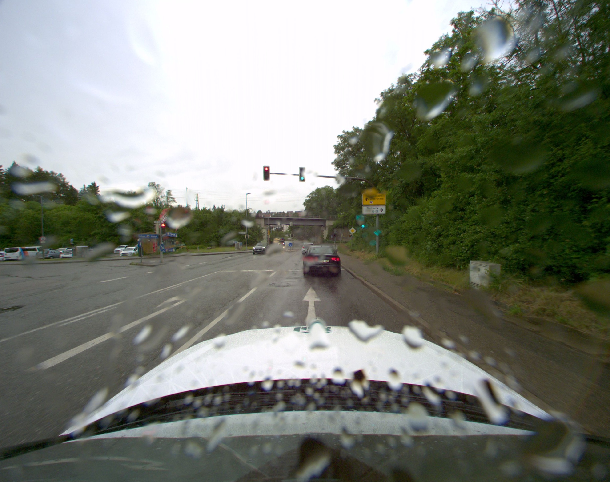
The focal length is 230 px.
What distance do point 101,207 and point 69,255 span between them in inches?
1138

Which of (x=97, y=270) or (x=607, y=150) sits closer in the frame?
(x=607, y=150)

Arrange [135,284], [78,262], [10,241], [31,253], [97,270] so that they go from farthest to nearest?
[10,241] > [31,253] > [78,262] > [97,270] > [135,284]

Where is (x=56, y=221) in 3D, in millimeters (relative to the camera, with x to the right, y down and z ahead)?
(-59810, -4157, 54088)

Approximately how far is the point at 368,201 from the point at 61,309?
49.9ft

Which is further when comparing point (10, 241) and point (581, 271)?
point (10, 241)

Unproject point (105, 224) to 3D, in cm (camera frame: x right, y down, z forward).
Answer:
(-4249, -311, 4754)

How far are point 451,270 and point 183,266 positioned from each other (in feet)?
51.9

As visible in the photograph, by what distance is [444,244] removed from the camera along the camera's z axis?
29.3 ft

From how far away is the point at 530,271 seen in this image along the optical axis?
561cm

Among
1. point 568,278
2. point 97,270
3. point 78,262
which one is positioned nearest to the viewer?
point 568,278

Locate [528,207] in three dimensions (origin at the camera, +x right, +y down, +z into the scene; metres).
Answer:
(5.16, -0.75, 5.37)

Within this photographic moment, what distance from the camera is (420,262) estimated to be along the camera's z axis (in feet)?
35.5

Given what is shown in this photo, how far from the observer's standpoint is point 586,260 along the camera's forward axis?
4.33m

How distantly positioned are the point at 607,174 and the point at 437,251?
547 cm

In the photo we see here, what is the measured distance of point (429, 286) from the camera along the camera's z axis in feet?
23.9

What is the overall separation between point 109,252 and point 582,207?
5833 centimetres

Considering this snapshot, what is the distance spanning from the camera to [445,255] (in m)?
8.56

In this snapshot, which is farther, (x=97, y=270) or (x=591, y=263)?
(x=97, y=270)

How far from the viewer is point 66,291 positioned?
770 cm

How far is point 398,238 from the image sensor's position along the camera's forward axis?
14188 mm

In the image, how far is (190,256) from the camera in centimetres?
2817

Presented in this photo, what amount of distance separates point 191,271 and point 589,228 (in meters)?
14.6
